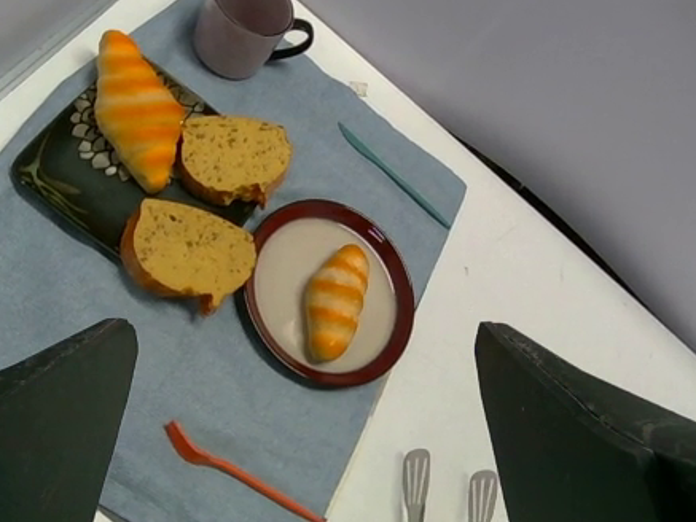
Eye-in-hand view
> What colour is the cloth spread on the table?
Greyish blue
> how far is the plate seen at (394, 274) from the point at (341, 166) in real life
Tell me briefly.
Around 14.1cm, point to point.
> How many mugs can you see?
One mug
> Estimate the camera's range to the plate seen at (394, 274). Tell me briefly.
Close to 70.9cm.
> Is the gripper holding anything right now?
No, the gripper is open and isn't holding anything.
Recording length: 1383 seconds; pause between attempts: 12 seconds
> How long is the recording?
The recording is 1383 seconds long.
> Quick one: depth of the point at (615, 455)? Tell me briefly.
About 7.7cm from the camera.
